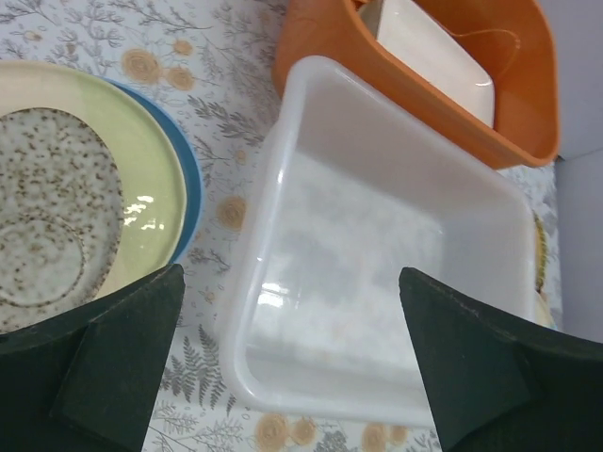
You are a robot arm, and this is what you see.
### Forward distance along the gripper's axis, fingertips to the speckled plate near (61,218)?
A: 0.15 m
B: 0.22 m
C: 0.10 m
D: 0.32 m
C: 0.10 m

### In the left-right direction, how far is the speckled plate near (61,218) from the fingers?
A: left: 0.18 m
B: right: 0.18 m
A: left: 0.18 m

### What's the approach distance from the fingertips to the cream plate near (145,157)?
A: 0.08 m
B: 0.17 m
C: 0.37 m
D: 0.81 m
B: 0.17 m

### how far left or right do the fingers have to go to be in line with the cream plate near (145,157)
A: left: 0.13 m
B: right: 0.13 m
A: left: 0.13 m

